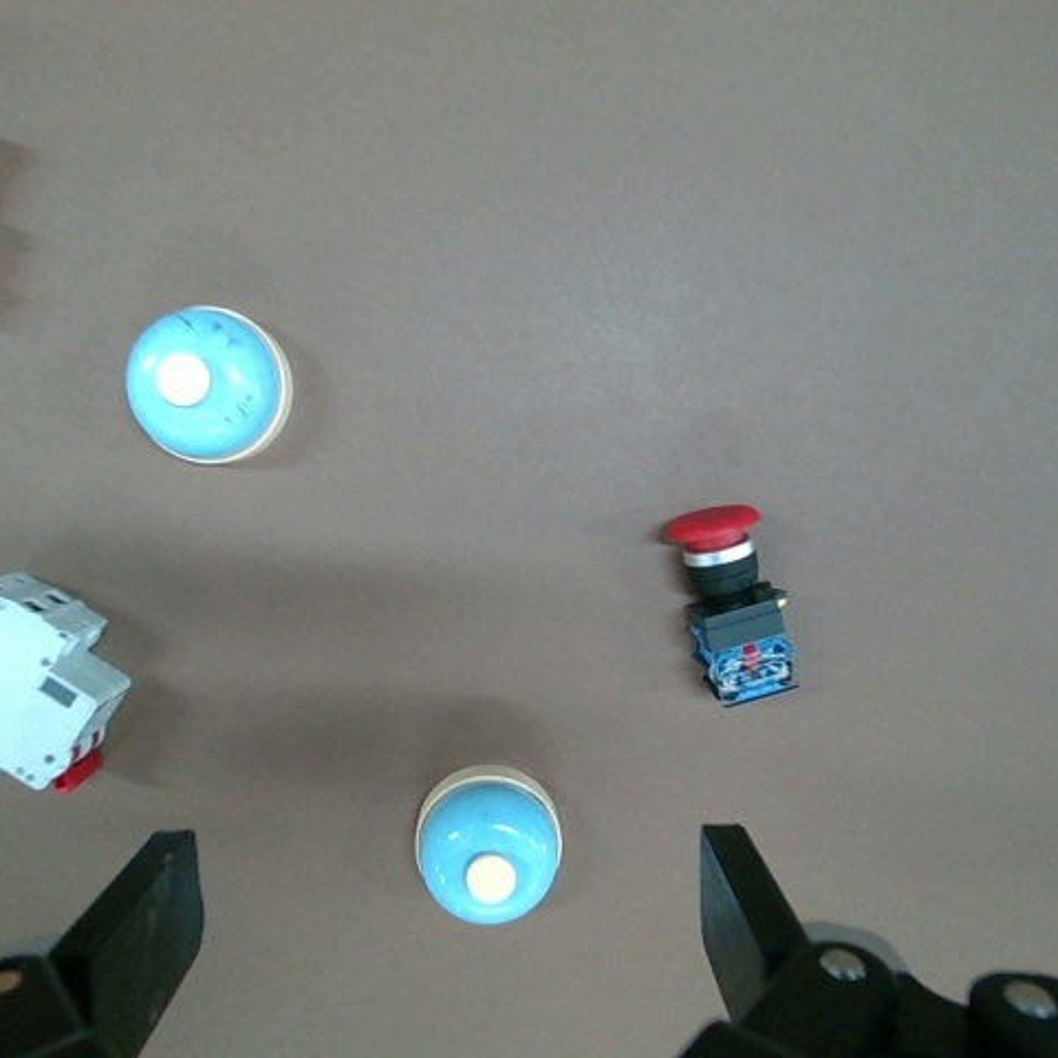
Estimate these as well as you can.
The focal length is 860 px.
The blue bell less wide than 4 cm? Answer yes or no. No.
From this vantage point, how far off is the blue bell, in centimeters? About 34.3 cm.
